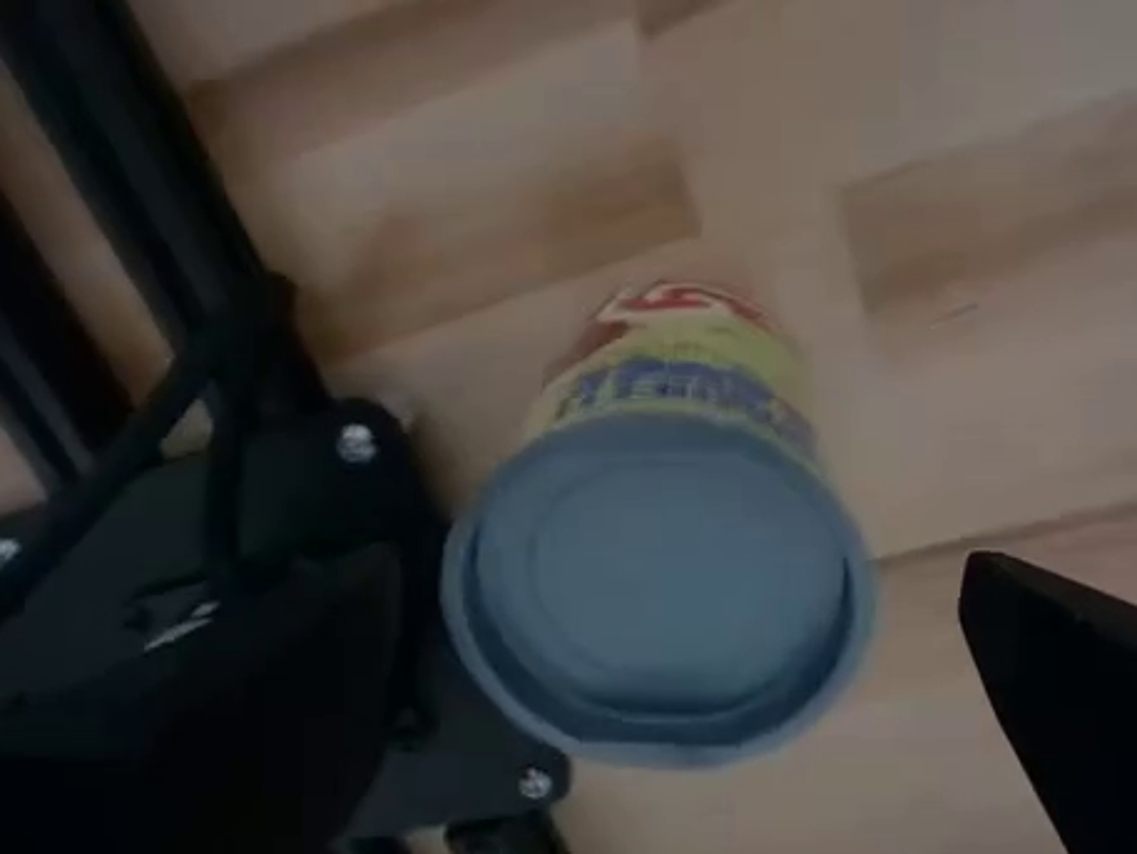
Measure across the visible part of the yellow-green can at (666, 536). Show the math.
True size ≈ 6.1 cm
Edge pixels: (527, 445), (857, 663)
Apparent size = √((857 − 527)² + (663 − 445)²) = 396 px
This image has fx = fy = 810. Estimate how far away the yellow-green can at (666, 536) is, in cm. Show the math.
Distance = focal length × true size ÷ apparent size = 810 × 6.1 ÷ 396 = 12.5 cm
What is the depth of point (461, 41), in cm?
17.1
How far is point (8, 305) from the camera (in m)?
0.20
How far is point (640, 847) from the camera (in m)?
0.27
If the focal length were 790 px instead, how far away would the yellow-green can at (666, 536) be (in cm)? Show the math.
Distance = focal length × true size ÷ apparent size = 790 × 6.1 ÷ 396 = 12.2 cm
